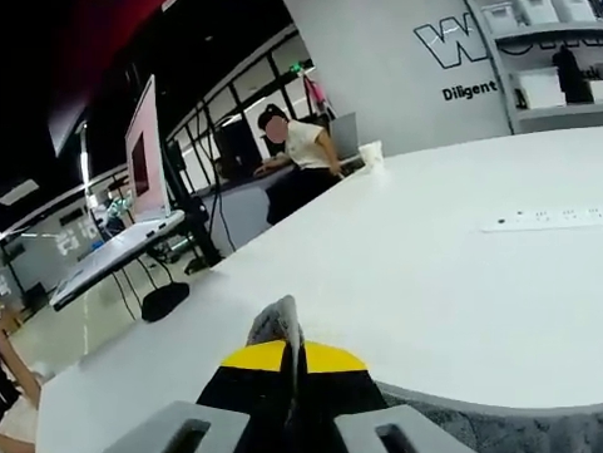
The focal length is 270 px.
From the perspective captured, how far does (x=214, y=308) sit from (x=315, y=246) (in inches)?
7.13

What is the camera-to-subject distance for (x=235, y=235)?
2487 millimetres

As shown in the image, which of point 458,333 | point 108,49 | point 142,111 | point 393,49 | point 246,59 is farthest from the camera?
point 246,59

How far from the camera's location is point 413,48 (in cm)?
185.8

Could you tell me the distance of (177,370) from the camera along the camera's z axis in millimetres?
228

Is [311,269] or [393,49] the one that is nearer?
[311,269]

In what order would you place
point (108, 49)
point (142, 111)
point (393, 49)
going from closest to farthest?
point (108, 49)
point (142, 111)
point (393, 49)

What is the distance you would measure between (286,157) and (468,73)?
185.5cm

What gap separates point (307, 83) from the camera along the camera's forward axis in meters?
2.36

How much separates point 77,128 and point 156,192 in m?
0.33

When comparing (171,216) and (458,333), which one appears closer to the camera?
(458,333)

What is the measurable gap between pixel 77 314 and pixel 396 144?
15.701ft

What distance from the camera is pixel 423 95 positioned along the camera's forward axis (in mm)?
2048

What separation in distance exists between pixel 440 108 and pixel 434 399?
2.54 meters

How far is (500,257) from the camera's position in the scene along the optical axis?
0.21 meters

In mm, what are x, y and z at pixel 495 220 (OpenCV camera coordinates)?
(249, -6, 271)

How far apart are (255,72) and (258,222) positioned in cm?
282.7

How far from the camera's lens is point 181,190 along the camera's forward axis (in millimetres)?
530

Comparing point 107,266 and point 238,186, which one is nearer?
point 107,266

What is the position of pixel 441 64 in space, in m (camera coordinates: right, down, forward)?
(1.287, -1.435, 1.805)

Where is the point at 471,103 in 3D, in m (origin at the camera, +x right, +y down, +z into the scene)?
(1.547, -1.082, 1.824)

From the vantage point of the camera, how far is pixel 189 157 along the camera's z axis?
4997 mm

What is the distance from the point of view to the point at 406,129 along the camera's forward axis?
89.68 inches
